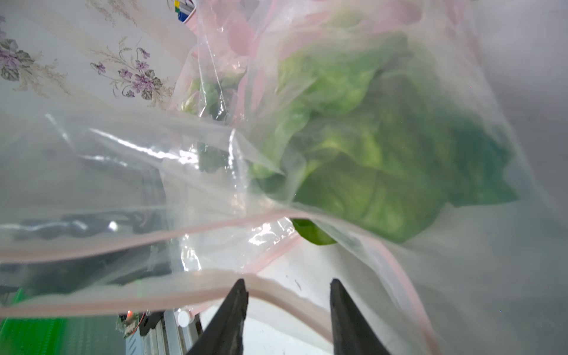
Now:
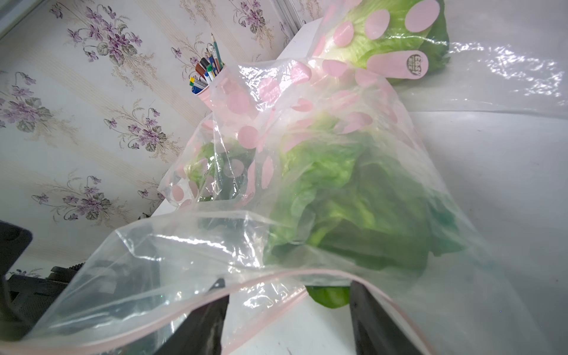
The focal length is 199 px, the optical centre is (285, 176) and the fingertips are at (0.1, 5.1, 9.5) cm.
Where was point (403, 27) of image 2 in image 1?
out of view
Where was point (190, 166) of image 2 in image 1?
[183, 103]
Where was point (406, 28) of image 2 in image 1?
out of view
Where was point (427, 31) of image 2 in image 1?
out of view
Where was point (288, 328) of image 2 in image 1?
[296, 260]
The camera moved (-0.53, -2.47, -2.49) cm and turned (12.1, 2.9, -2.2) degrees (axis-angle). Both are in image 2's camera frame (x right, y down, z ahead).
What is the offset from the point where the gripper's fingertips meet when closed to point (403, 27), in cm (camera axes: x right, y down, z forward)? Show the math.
In image 1: out of view, so can't triangulate
Depth by eye ≈ 19.2 cm
Right of the camera ≈ 11.3 cm
Down from the camera ≈ -13.4 cm
Offset = (right, down, depth) − fingertips = (11.3, -13.4, 19.2) − (0.1, 5.1, 9.5) = (11.2, -18.5, 9.7) cm
Between the fingers? no
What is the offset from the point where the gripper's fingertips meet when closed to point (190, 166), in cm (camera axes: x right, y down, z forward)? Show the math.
In image 1: (183, 103)
Lens distortion: small, but non-square pixels can throw off triangulation
Depth by eye ≈ 29.7 cm
Right of the camera ≈ -14.3 cm
Down from the camera ≈ -1.3 cm
Offset = (right, down, depth) − fingertips = (-14.3, -1.3, 29.7) − (0.1, 5.1, 9.5) = (-14.4, -6.4, 20.2) cm
Between the fingers? no
